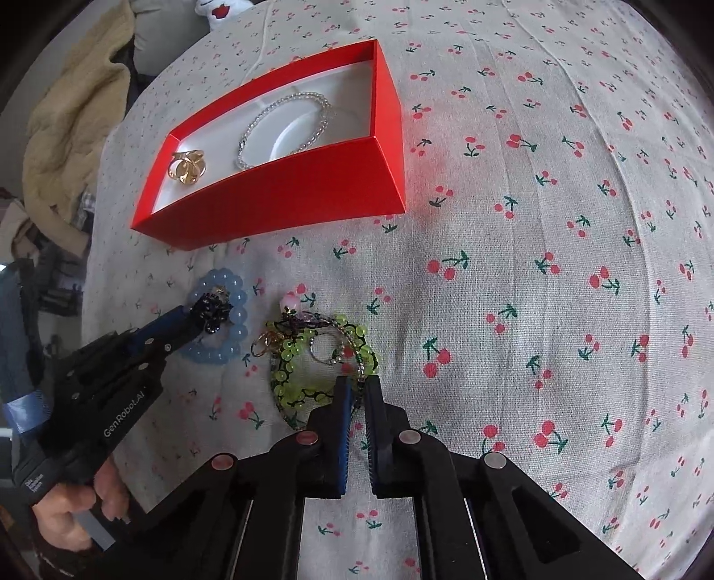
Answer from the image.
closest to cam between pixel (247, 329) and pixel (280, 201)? Pixel (280, 201) is closest.
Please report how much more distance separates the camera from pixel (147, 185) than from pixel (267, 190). 30 millimetres more distance.
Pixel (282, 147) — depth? Somewhere near 127 millimetres.
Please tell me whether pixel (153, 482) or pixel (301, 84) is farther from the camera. Pixel (153, 482) is further away.
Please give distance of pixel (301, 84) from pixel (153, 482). roughly 345 millimetres
